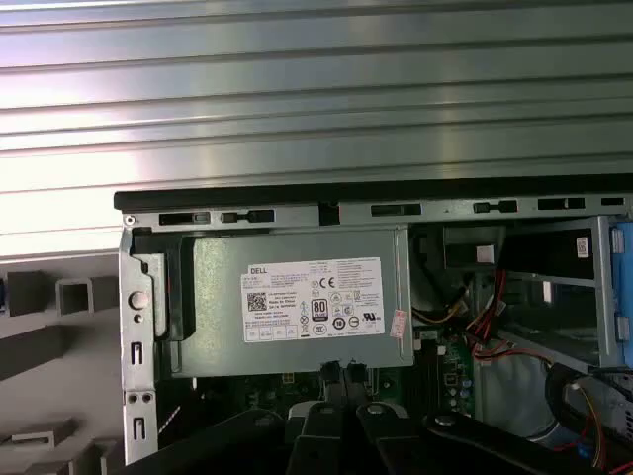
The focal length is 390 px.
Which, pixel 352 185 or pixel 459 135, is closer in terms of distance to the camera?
pixel 352 185

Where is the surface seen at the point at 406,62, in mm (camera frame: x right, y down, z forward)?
(88, -175, 380)

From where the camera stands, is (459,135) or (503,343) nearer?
(503,343)

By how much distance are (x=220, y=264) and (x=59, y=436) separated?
0.878ft

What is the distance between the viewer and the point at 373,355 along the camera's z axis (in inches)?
8.47

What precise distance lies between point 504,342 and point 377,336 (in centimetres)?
18.5

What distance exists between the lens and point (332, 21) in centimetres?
37.8

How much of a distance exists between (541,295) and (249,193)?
0.306 m

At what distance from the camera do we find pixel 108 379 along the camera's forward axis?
0.359 metres

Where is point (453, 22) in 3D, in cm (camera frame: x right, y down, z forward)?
(13.5, -21.7, 38.2)

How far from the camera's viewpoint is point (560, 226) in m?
0.252

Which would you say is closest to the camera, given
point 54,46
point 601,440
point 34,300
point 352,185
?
point 352,185

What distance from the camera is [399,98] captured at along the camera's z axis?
37.9cm

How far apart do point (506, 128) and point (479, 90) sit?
0.150 feet

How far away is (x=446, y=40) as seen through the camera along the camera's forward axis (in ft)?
1.251

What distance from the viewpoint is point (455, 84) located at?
1.249 ft

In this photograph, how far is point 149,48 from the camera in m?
0.373

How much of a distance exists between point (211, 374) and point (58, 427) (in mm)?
232

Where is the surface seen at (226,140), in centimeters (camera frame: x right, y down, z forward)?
(-8.6, -9.8, 37.3)

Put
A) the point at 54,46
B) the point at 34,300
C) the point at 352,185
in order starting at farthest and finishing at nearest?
the point at 54,46
the point at 34,300
the point at 352,185

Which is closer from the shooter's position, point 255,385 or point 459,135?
point 255,385

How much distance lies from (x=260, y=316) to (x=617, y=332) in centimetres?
19.8

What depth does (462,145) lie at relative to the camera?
0.380 metres
